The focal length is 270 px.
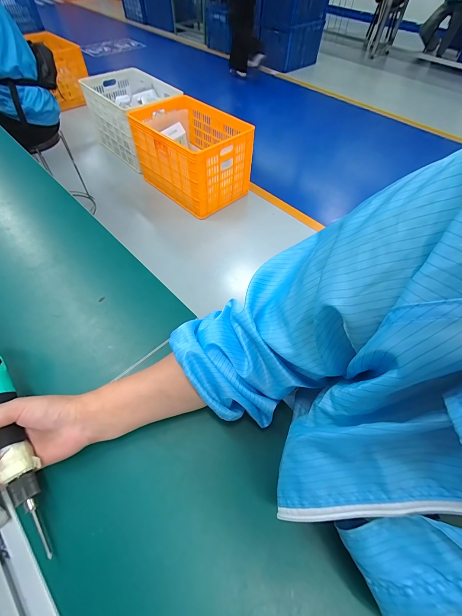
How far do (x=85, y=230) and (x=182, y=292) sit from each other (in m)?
0.96

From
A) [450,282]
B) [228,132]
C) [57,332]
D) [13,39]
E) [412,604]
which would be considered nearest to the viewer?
[450,282]

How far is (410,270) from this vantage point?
0.514ft

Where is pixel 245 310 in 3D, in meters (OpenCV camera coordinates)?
(0.016, 0.003, 0.297)

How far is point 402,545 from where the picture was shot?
20.0 centimetres

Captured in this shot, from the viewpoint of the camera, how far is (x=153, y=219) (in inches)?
63.54

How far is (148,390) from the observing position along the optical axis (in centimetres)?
30.6

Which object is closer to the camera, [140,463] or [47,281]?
[140,463]

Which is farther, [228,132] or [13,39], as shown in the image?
[228,132]

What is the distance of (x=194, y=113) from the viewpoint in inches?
65.22

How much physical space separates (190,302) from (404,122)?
1.92 meters

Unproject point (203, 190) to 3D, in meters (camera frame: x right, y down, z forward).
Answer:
(-0.147, -0.633, 1.465)

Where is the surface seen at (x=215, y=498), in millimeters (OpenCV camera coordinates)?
(-17, 210, 301)

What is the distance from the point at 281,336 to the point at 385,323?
0.396 feet

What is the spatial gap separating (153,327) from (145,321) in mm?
19

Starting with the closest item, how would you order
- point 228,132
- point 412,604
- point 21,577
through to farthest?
1. point 412,604
2. point 21,577
3. point 228,132

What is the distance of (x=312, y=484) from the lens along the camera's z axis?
23.1cm

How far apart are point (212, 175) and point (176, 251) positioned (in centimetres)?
44.5

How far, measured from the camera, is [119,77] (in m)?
1.86

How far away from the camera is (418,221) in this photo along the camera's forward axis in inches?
5.86

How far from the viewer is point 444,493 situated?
0.596ft

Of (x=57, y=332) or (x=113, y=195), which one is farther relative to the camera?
(x=113, y=195)

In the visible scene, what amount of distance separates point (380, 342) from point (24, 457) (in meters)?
0.34
